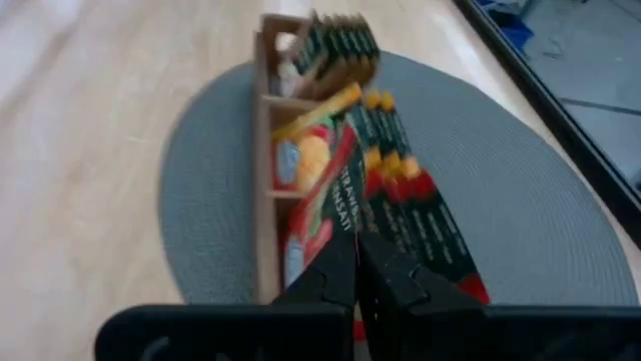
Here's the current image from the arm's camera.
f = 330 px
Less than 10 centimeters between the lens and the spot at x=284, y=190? Nope.
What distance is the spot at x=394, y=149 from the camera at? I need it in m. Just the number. 0.186
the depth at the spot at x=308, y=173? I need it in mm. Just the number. 194
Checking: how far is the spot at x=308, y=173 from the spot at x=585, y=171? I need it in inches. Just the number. 12.1
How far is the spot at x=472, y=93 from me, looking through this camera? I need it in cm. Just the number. 39.2
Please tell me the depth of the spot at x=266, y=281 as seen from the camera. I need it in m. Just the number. 0.147
